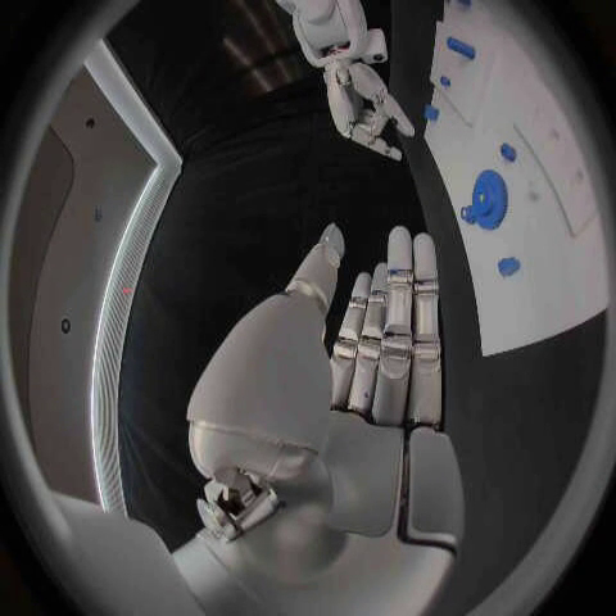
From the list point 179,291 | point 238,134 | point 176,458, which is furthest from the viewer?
point 238,134

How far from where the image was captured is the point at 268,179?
87.9 cm

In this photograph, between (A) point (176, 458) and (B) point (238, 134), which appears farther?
(B) point (238, 134)

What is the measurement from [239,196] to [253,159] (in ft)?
0.917

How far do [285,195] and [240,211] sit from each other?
25.9 centimetres

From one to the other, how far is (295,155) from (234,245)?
1.829 feet

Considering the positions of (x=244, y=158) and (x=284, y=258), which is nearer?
(x=284, y=258)

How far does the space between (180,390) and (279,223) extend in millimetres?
794

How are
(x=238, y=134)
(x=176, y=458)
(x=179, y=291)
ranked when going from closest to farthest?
1. (x=176, y=458)
2. (x=179, y=291)
3. (x=238, y=134)

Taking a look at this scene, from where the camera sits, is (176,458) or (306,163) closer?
(176,458)

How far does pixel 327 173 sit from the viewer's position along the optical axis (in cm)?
79.7

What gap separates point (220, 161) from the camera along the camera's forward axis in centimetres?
105.9

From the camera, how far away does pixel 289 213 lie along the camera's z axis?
30.62 inches

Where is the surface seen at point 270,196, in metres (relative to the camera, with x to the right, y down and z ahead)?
(-0.214, -0.463, 0.838)

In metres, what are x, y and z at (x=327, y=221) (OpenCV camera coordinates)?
(0.071, -0.294, 0.716)

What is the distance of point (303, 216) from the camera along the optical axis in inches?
29.71

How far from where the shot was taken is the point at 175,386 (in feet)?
2.206

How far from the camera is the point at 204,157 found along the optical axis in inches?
45.25

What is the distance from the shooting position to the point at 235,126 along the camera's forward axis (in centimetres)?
108.5

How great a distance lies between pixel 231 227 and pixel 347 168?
64.7 centimetres

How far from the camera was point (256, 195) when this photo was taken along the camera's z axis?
866mm

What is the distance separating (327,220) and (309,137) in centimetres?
60.4

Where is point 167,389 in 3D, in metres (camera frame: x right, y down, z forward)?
(-0.724, 0.331, 0.674)
